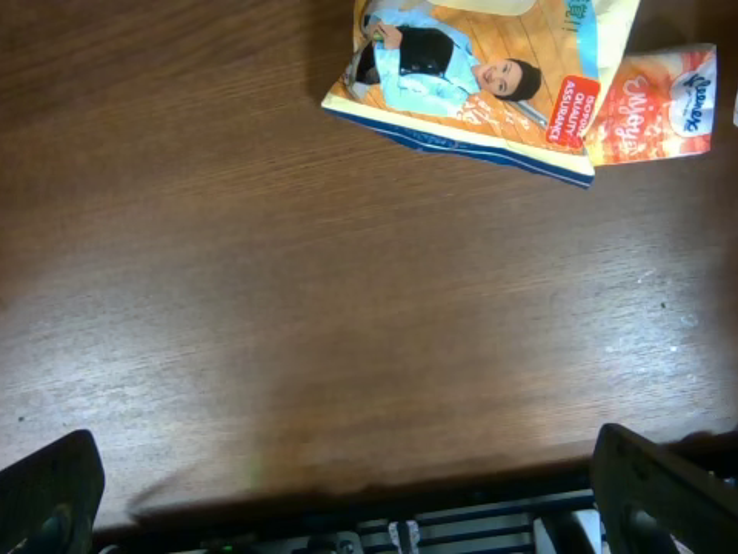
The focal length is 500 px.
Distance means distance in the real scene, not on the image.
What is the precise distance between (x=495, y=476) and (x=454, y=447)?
0.04 metres

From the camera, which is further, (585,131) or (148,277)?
(148,277)

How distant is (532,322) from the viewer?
1.069 ft

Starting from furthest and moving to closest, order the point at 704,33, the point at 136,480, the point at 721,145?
the point at 136,480
the point at 721,145
the point at 704,33

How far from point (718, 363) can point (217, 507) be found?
1.241 feet

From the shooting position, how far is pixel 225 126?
280mm

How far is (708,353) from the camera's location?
0.33 m

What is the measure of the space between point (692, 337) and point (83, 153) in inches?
15.60

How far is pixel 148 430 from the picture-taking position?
0.36 meters

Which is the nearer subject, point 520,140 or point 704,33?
point 520,140

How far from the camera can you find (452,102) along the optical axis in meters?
0.23

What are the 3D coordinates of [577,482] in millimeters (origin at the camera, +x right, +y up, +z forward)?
(151, -149, 365)

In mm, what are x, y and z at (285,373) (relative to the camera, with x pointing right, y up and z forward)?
(-58, -66, 343)

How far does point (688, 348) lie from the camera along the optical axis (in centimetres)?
33.2

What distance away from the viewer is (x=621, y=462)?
8.7 centimetres

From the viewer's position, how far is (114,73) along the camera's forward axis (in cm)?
26.9

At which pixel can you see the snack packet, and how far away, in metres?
[474, 70], 0.218 metres

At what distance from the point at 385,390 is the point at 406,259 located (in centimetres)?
9.7
